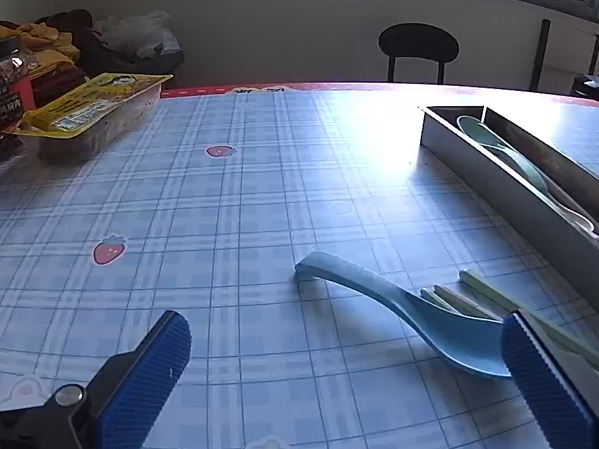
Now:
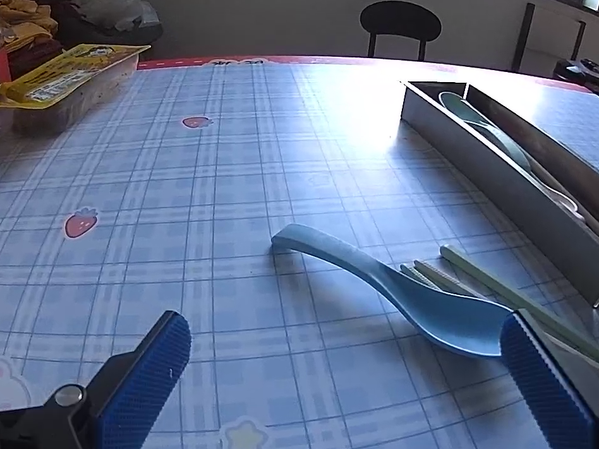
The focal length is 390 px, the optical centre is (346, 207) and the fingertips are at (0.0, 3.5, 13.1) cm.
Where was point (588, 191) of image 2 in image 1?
out of view
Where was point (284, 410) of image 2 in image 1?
[308, 430]
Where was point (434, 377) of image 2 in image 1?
[453, 398]
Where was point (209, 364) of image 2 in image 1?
[235, 386]
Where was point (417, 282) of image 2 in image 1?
[436, 306]
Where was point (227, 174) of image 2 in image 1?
[252, 203]
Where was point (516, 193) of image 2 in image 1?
[534, 216]
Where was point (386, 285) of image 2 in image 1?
[406, 310]
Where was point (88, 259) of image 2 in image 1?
[116, 284]
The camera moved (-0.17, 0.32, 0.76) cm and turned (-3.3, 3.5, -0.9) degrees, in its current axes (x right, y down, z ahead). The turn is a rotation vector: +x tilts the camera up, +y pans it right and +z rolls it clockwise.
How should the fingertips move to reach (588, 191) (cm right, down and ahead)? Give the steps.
In image 1: out of view, so can't triangulate
Depth ≈ 28.4 cm
Right of the camera ≈ 20.5 cm
Down from the camera ≈ -1.4 cm
From the fingertips = (right, down, depth) - fingertips = (20.5, -1.4, 28.4) - (0.0, 3.5, 13.1) = (20.5, -4.9, 15.3) cm
Would closing now pinch that exact spot? no
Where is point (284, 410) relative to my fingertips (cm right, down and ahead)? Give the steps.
In image 1: (308, 430)
Lens distortion: too large to triangulate
Depth ≈ 14.6 cm
Right of the camera ≈ -2.6 cm
Down from the camera ≈ 8.5 cm
From the fingertips = (right, down, depth) - fingertips = (-2.6, 8.5, 14.6) - (0.0, 3.5, 13.1) = (-2.6, 5.0, 1.5) cm
Would closing now pinch that exact spot? no
